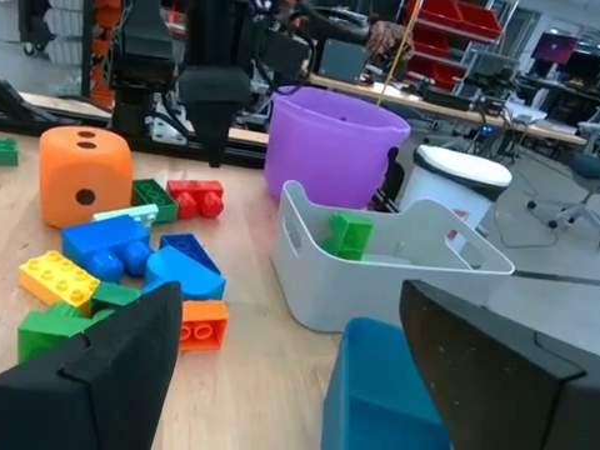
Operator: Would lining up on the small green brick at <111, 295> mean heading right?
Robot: no
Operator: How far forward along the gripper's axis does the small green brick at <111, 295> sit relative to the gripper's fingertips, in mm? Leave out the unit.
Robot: 155
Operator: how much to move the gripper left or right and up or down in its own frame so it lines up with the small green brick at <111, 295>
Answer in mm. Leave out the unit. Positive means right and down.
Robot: -109, 90
